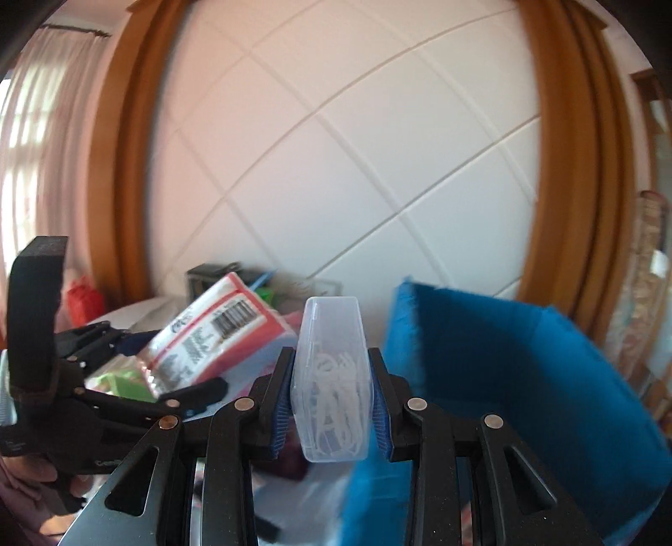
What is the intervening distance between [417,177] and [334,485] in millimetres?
771

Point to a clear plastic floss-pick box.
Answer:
(332, 378)

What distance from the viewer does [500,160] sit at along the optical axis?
22.89 inches

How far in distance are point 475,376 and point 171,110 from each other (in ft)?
4.594

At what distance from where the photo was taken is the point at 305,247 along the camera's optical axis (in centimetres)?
80.3

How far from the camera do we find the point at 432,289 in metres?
0.521

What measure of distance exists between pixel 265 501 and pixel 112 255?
1.136 m

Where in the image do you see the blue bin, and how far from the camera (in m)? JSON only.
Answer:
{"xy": [525, 378], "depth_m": 0.473}

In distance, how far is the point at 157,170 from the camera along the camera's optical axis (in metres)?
0.825

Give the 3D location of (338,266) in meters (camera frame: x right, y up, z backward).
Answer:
(0.024, 0.061, -0.800)

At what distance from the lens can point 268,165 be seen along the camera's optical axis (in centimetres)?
74.5

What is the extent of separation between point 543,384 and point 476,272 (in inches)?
15.93

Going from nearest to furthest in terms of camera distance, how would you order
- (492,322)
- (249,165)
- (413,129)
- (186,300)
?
1. (492,322)
2. (413,129)
3. (249,165)
4. (186,300)

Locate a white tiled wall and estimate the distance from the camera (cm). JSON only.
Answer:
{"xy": [336, 147], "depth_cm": 68.7}

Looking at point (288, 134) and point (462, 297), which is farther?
point (288, 134)

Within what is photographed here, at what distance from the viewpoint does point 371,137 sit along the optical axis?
655 mm

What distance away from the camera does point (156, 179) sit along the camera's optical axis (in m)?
0.838

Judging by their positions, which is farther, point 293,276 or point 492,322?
point 293,276

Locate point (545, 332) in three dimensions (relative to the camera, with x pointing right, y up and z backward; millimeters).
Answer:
(495, -104, -438)

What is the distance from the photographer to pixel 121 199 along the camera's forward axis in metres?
0.793
